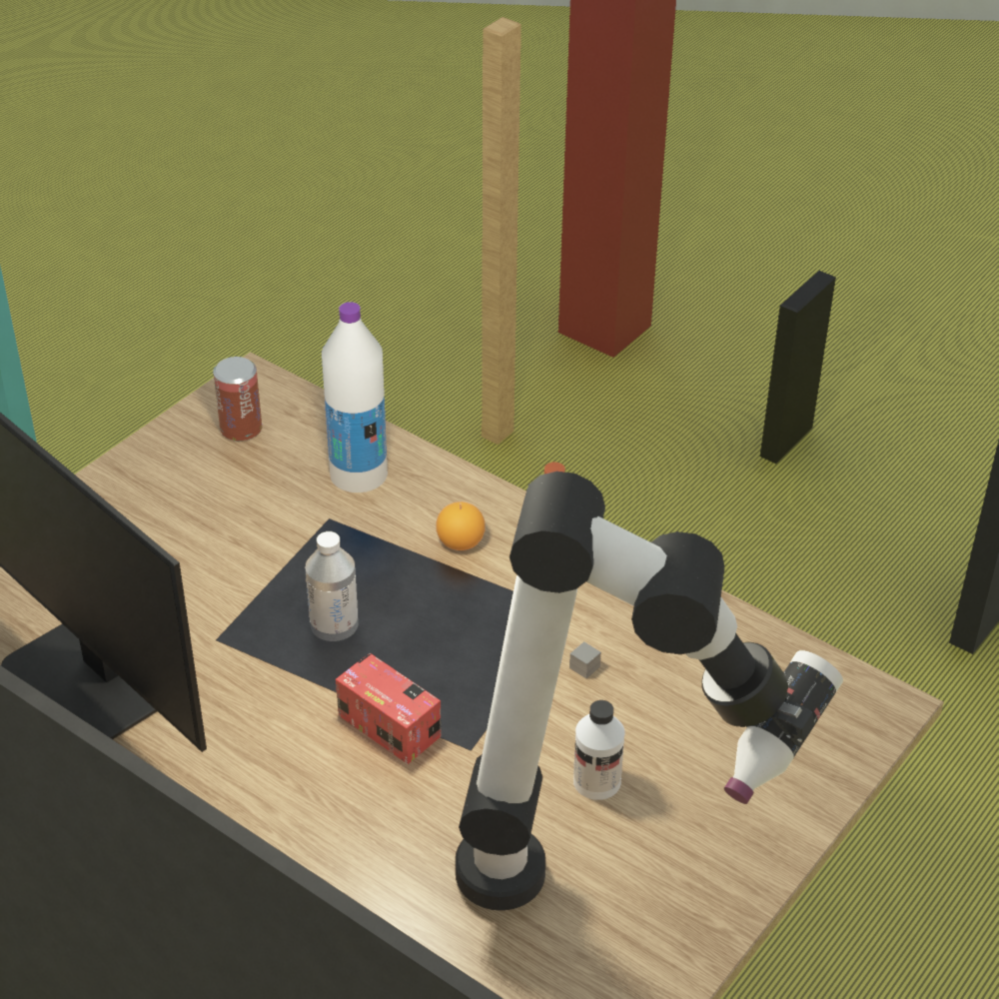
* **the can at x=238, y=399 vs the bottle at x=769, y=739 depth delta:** 0.9 m
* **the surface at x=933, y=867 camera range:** 3.3 m
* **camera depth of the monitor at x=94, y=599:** 2.4 m
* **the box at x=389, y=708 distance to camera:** 2.4 m
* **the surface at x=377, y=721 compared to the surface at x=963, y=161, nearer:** The surface at x=377, y=721
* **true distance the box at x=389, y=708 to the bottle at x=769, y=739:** 0.6 m
